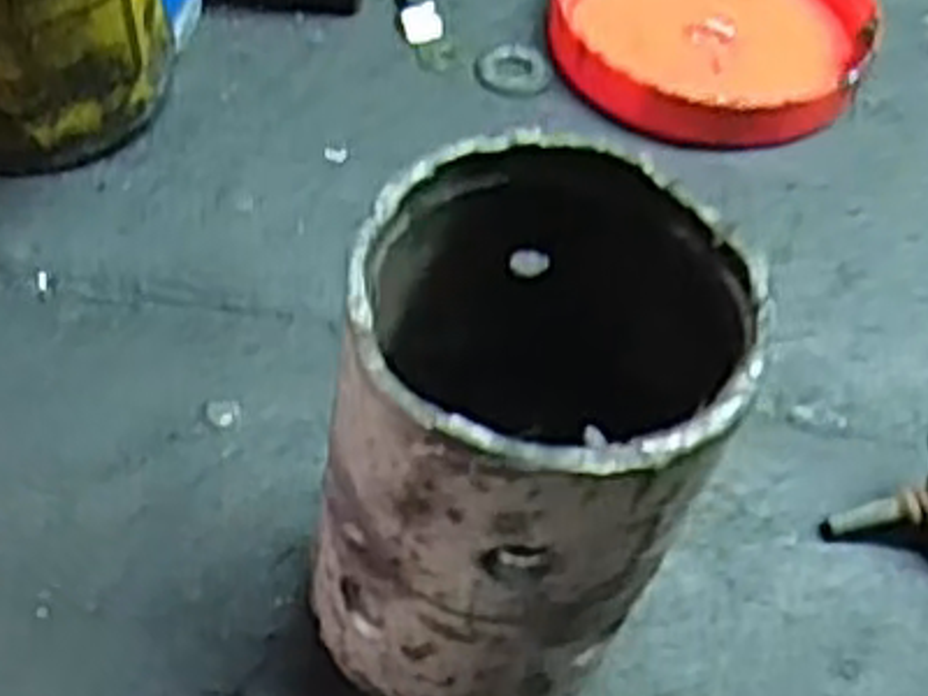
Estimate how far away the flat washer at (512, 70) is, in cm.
40.0
